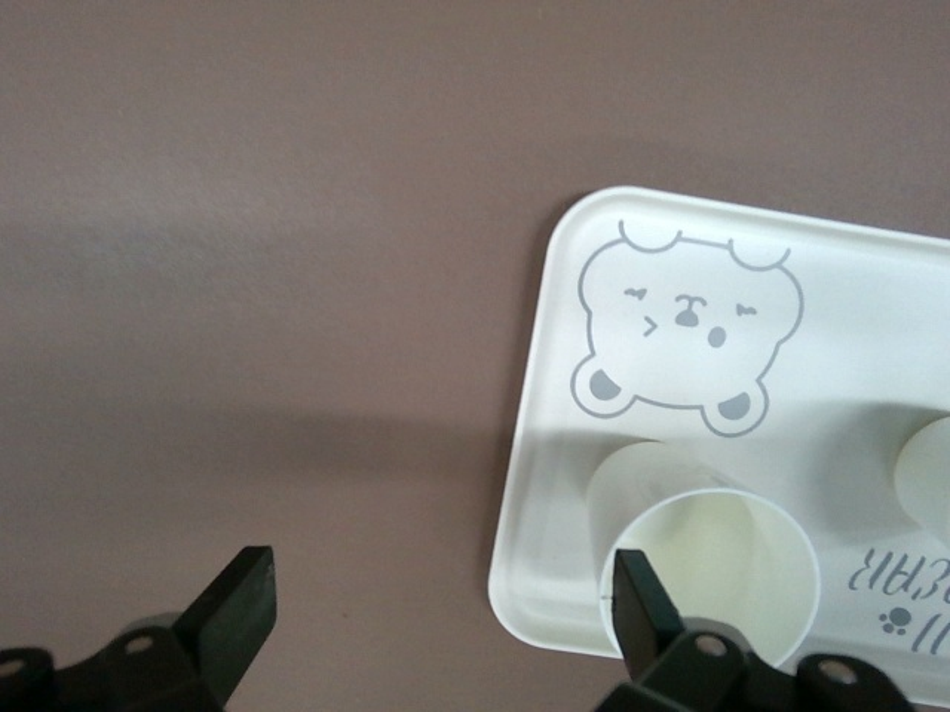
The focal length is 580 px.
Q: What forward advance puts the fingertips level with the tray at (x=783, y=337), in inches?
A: 4.4
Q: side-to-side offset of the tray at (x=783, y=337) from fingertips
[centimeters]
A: right 15.3
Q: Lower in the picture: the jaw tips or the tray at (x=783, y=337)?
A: the jaw tips
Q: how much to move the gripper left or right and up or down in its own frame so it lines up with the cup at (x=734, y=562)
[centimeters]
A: right 12.3 and down 3.5
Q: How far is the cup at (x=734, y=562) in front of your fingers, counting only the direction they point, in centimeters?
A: 8.8
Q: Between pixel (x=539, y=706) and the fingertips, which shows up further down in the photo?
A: pixel (x=539, y=706)
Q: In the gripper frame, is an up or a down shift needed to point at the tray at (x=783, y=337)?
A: up
